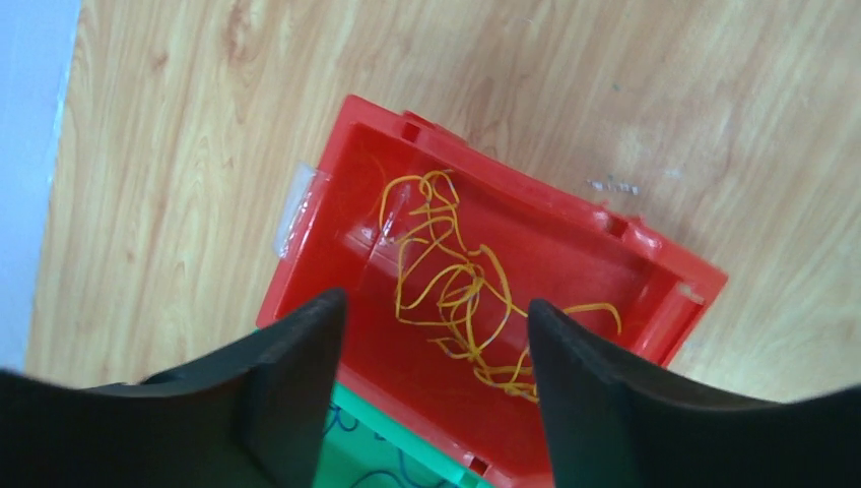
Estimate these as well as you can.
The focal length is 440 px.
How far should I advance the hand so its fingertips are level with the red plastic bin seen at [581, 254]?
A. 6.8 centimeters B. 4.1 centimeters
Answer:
A
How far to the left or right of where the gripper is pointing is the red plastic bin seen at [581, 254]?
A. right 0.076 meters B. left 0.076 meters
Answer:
A
